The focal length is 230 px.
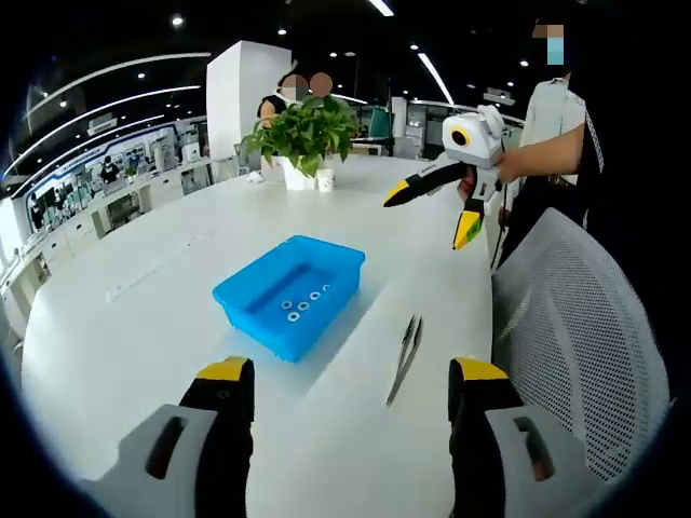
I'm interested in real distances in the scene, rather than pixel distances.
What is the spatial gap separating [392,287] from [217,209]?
59.5 cm

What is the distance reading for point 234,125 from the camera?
2.689 metres

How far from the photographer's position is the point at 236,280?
9.99 inches

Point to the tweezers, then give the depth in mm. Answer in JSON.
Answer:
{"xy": [406, 356], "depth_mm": 223}

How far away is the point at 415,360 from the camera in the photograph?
21.8 cm

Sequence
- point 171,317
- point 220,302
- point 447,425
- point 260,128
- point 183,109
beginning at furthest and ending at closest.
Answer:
point 183,109 > point 260,128 > point 171,317 > point 220,302 > point 447,425

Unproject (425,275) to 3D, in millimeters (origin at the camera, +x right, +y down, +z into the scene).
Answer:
(120, 26, 348)

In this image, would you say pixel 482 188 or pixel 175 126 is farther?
pixel 175 126

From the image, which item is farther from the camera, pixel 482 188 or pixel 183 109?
pixel 183 109

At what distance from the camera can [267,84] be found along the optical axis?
8.795 ft

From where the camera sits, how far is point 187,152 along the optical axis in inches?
100.91

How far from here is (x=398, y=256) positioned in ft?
1.303

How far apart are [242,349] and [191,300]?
0.138m

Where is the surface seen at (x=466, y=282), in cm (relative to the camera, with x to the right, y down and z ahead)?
(18.9, 3.7, 33.4)

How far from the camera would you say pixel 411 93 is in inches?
167.44

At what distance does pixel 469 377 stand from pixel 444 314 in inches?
8.17

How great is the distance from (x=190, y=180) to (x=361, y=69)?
3579mm

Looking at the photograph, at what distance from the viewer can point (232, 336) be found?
236 mm
